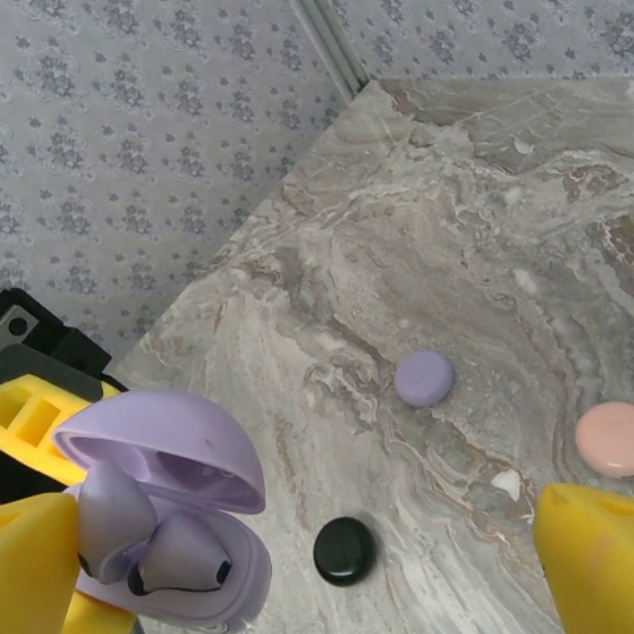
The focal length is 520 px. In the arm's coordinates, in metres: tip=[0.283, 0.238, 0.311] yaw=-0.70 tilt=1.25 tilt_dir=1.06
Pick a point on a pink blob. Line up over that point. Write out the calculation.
Pink blob: pixel (617, 437)
Where the gripper would land: below the picture
Offset right in the picture ≈ 0.073 m
Offset up in the picture ≈ 0.129 m
Picture right, in the arm's axes = (cos(yaw), sin(yaw)) = (cos(-0.70), sin(-0.70)) = (0.765, -0.644)
Picture up, in the arm's axes = (-sin(yaw), cos(yaw)) = (0.644, 0.765)
Move = offset right · picture right + offset up · picture up = 0.073 · (0.765, -0.644) + 0.129 · (0.644, 0.765) = (0.139, 0.052) m
Target = tip + move = (0.283, 0.238) + (0.139, 0.052) = (0.422, 0.290) m
Length of the move = √(0.139² + 0.052²) = 0.148 m
Already lined up (within 0.02 m)? 0.148 ≥ 0.02, so no
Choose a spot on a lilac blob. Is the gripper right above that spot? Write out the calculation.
Lilac blob: pixel (423, 377)
Where the gripper would land: below the picture
Offset right in the picture ≈ -0.041 m
Offset up in the picture ≈ 0.221 m
Picture right, in the arm's axes = (cos(yaw), sin(yaw)) = (cos(-0.70), sin(-0.70)) = (0.765, -0.644)
Picture up, in the arm's axes = (-sin(yaw), cos(yaw)) = (0.644, 0.765)
Move = offset right · picture right + offset up · picture up = -0.041 · (0.765, -0.644) + 0.221 · (0.644, 0.765) = (0.111, 0.195) m
Target = tip + move = (0.283, 0.238) + (0.111, 0.195) = (0.394, 0.433) m
Length of the move = √(0.111² + 0.195²) = 0.224 m
Lined up (within 0.02 m)? 0.224 ≥ 0.02, so no
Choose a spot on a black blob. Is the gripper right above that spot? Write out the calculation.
Black blob: pixel (345, 548)
Where the gripper would land: below the picture
Offset right in the picture ≈ -0.127 m
Offset up in the picture ≈ 0.101 m
Picture right, in the arm's axes = (cos(yaw), sin(yaw)) = (cos(-0.70), sin(-0.70)) = (0.765, -0.644)
Picture up, in the arm's axes = (-sin(yaw), cos(yaw)) = (0.644, 0.765)
Move = offset right · picture right + offset up · picture up = -0.127 · (0.765, -0.644) + 0.101 · (0.644, 0.765) = (-0.032, 0.159) m
Target = tip + move = (0.283, 0.238) + (-0.032, 0.159) = (0.251, 0.397) m
Length of the move = √((-0.032)² + 0.159²) = 0.162 m
Lined up (within 0.02 m)? 0.162 ≥ 0.02, so no
